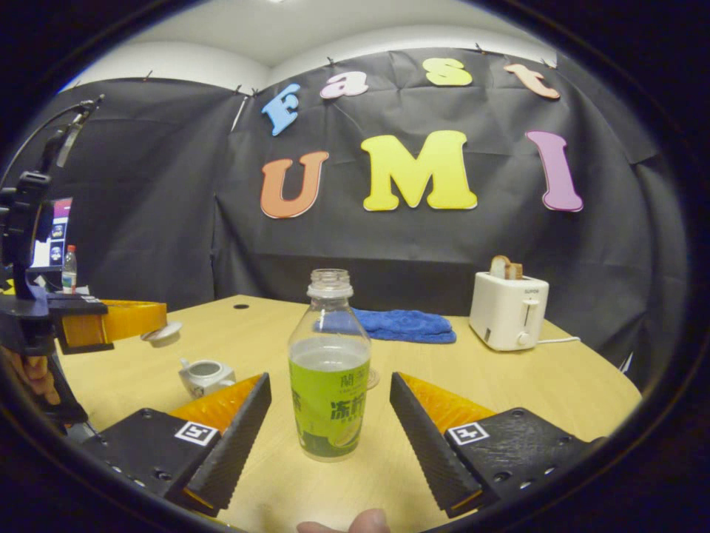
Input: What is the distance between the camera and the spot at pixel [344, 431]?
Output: 14.0 centimeters.
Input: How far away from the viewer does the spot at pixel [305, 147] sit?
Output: 86.6 centimeters.
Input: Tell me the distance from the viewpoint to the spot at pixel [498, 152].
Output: 56.2 centimeters.
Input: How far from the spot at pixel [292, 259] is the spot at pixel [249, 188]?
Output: 47.9 centimeters.
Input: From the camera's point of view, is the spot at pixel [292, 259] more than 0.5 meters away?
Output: Yes.
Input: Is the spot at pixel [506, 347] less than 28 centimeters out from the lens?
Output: No.
